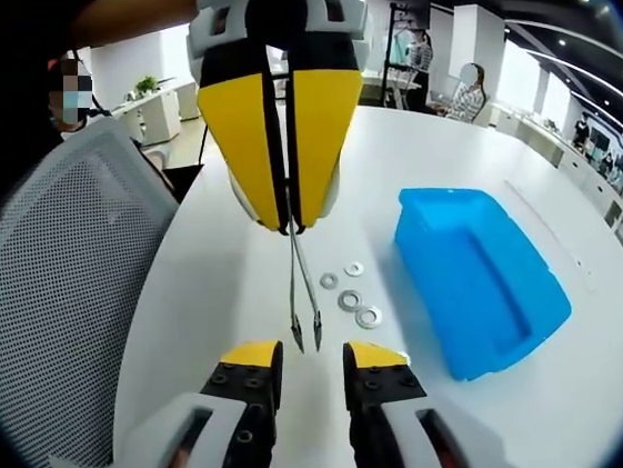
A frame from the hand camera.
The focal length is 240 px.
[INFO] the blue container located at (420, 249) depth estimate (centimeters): 17.4
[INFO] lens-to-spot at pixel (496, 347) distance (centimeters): 13.1
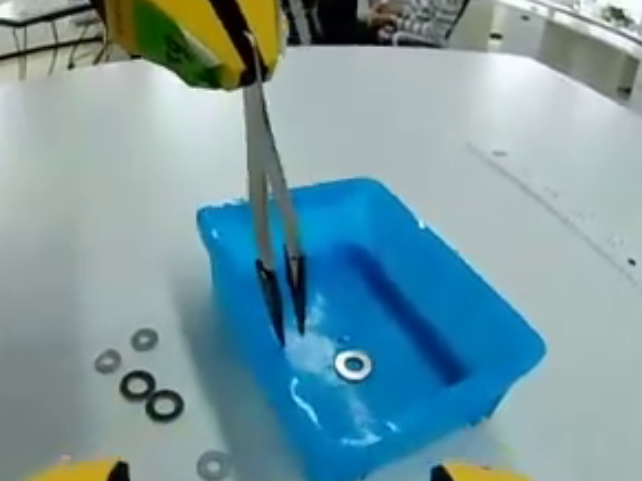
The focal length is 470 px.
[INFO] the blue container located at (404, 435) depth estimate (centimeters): 16.0
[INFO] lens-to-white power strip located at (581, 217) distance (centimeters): 40.8
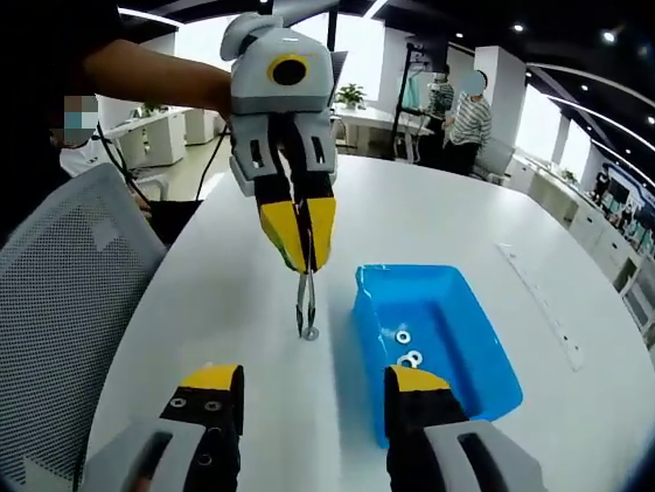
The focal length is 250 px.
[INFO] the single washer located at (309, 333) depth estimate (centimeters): 22.7
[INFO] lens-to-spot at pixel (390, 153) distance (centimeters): 217.4
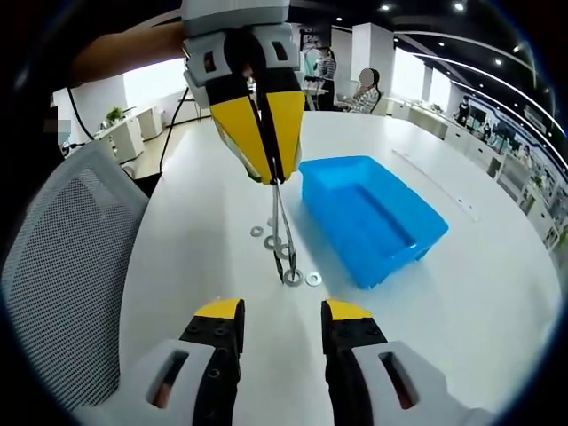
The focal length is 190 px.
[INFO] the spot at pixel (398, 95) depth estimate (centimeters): 336.3
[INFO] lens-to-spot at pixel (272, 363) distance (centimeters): 11.4
